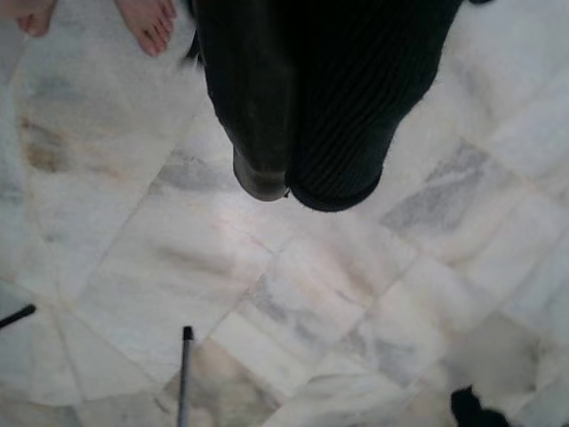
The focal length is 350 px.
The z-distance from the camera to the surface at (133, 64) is 0.627 m.
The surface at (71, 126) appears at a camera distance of 0.671 m.
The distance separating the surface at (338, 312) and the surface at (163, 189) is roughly 0.494 m.
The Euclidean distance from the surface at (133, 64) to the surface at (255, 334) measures 0.645 m.
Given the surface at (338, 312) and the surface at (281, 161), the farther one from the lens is the surface at (338, 312).
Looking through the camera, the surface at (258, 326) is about 0.868 m away.
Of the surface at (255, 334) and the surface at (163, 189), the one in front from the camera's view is the surface at (163, 189).
